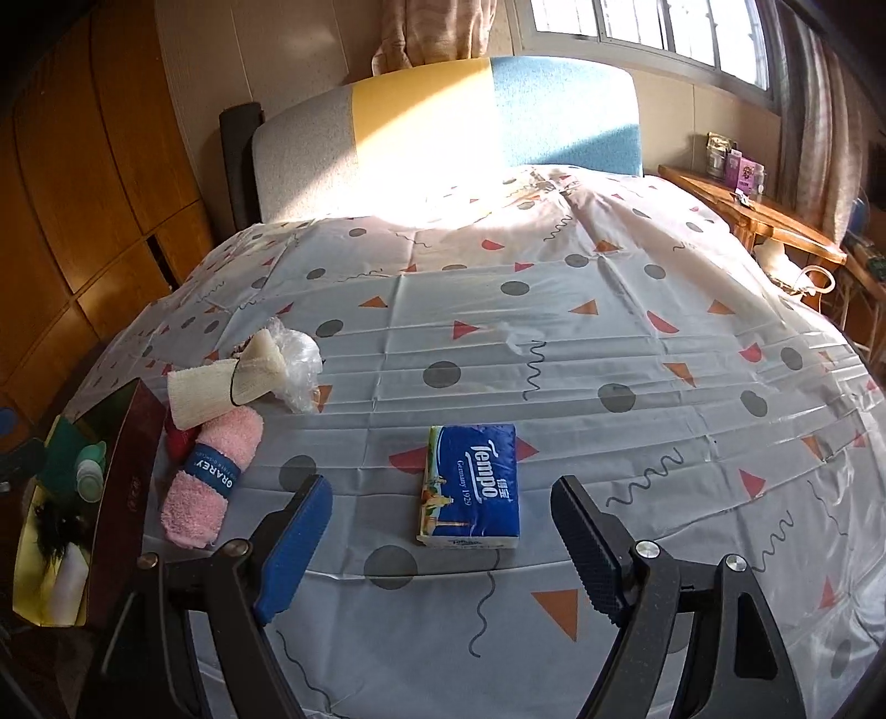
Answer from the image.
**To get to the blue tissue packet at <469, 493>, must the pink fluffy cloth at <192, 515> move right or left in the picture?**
Right.

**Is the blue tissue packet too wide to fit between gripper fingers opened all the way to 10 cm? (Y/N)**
N.

